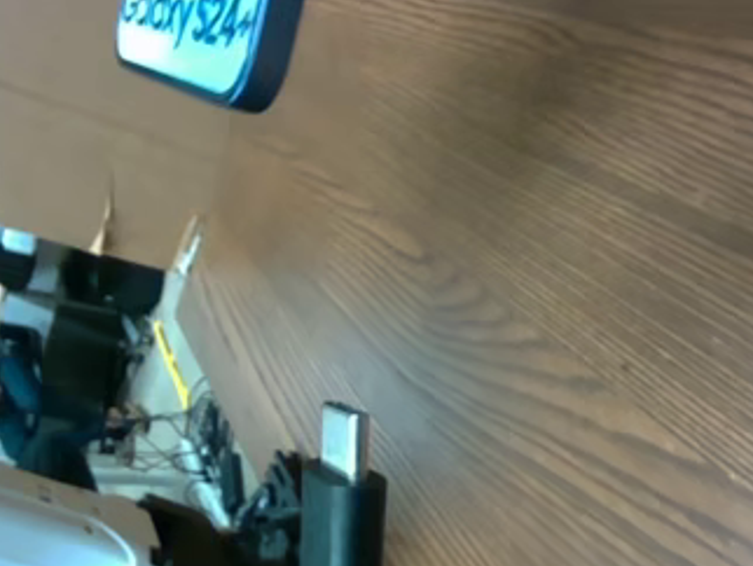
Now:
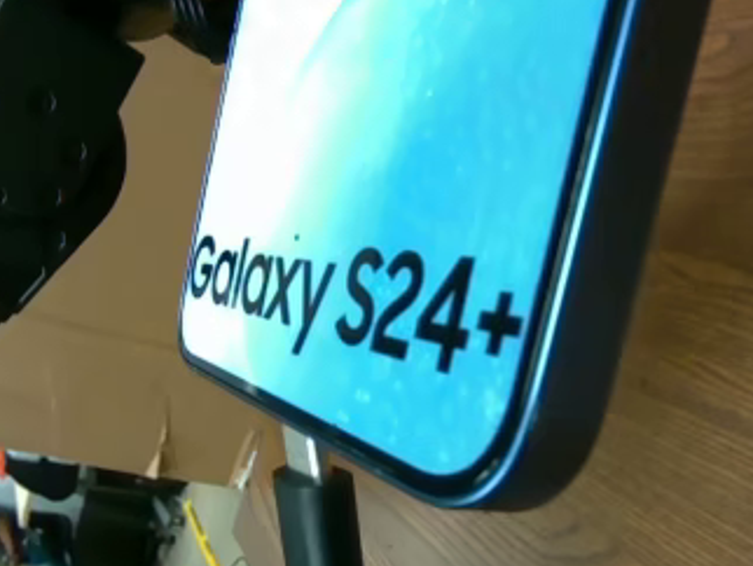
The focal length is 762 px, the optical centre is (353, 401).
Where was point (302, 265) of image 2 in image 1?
moved
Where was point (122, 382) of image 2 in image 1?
[66, 153]
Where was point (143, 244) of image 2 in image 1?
[86, 7]
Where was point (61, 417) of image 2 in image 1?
[5, 184]
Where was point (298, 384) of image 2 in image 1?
moved
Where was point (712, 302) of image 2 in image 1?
[592, 63]
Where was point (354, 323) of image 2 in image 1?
moved
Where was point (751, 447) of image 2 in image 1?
[601, 196]
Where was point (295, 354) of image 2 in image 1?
moved
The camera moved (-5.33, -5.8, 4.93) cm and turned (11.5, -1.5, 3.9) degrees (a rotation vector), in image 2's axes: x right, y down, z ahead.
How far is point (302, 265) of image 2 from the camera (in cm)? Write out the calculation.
Same point in image 1: it moved, so can't triangulate
Estimated depth ≈ 8.0 cm
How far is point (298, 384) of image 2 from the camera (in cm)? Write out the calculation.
Same point in image 1: it moved, so can't triangulate
Estimated depth ≈ 7.7 cm
